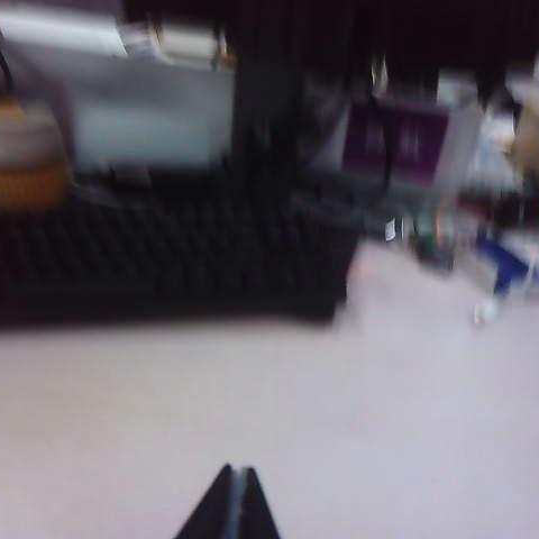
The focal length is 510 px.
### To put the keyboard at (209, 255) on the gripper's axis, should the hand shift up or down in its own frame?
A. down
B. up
A

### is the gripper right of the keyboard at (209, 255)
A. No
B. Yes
B

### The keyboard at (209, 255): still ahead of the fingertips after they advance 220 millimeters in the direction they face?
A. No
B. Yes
B

